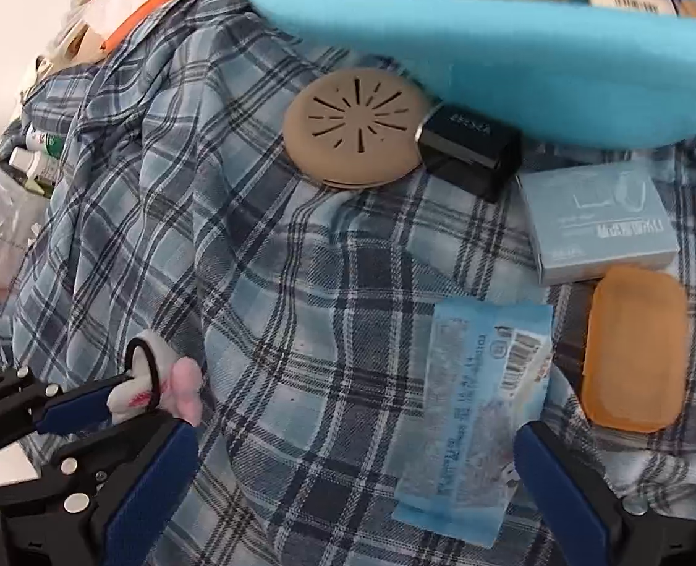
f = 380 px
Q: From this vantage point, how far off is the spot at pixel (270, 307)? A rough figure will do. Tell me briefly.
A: It's about 178 mm away.
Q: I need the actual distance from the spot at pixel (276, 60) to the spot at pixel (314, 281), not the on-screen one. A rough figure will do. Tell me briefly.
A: Straight line: 148 mm.
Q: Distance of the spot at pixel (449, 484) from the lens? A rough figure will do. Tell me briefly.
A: Looks like 106 mm.
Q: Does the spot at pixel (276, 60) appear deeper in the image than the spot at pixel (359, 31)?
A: Yes.
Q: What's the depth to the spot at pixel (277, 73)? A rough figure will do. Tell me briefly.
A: Roughly 208 mm from the viewpoint.
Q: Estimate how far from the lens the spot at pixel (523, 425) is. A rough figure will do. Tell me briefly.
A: Close to 96 mm.
